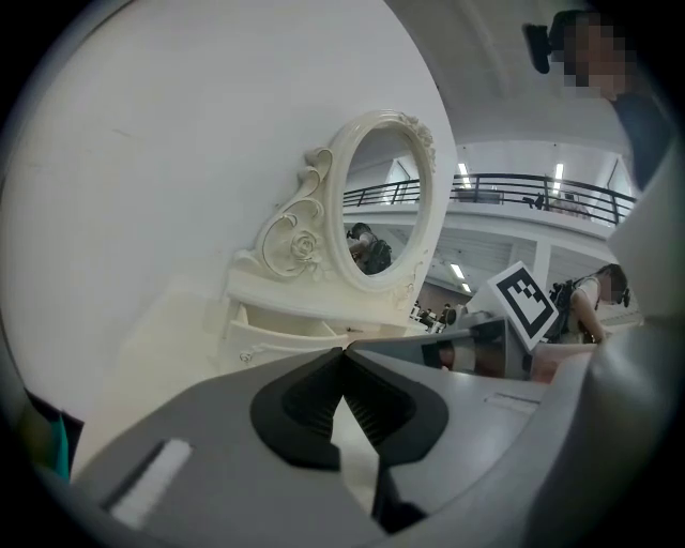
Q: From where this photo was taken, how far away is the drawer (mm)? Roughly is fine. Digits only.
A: 173
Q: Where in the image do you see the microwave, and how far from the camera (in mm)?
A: Not in view.
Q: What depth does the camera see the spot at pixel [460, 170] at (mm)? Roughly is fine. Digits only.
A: 3934
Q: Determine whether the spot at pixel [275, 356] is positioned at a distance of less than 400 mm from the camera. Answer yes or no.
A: Yes.
